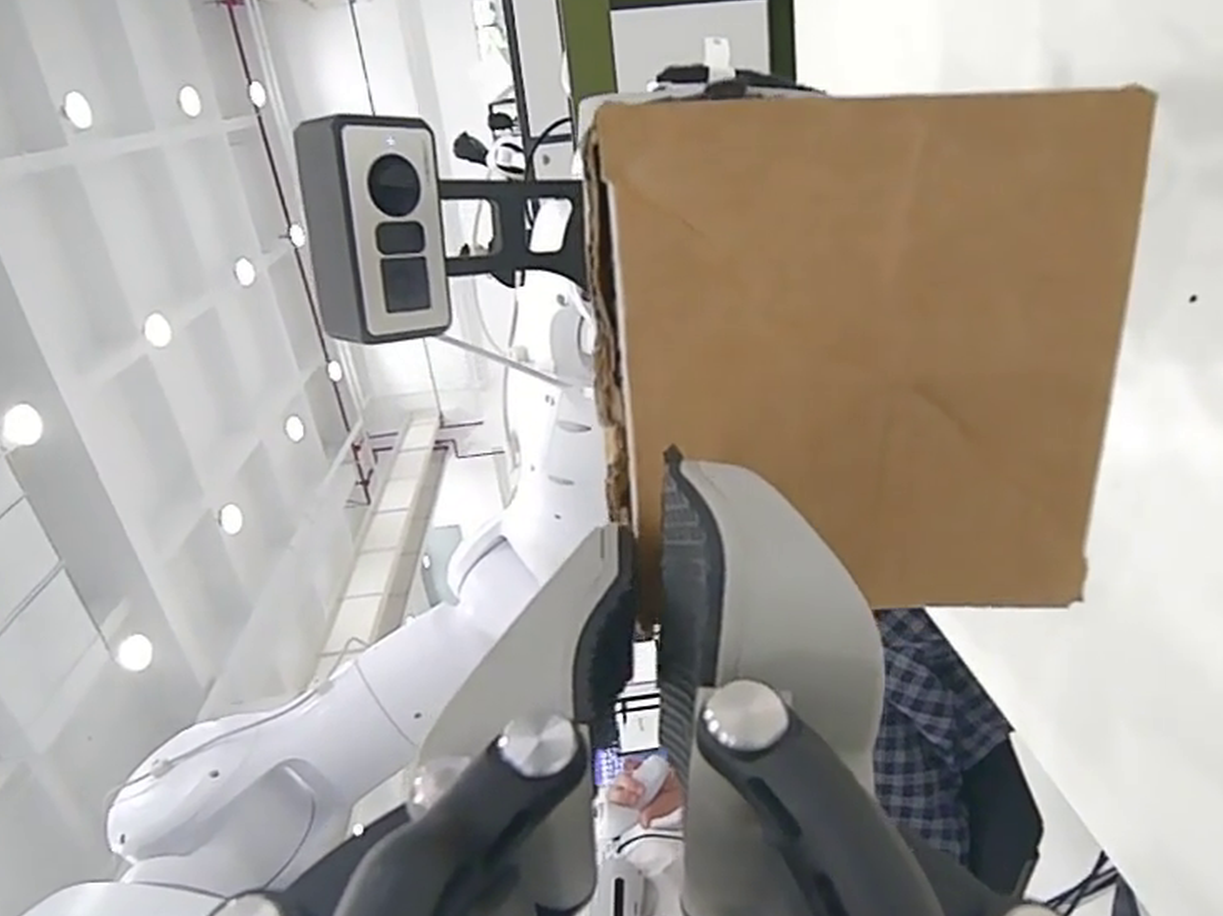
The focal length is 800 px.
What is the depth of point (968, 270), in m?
0.128
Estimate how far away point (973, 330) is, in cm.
13.2
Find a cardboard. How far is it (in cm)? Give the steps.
Pixel: (872, 303)
Edges: (868, 99), (881, 606)
Apparent size = sqrt((881 - 868)^2 + (606 - 99)^2) = 507 px
Real size ≈ 8.6 cm
Depth = focal length * real size / apparent size = 800 * 8.6 / 507 = 13.6 cm
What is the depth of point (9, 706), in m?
3.661
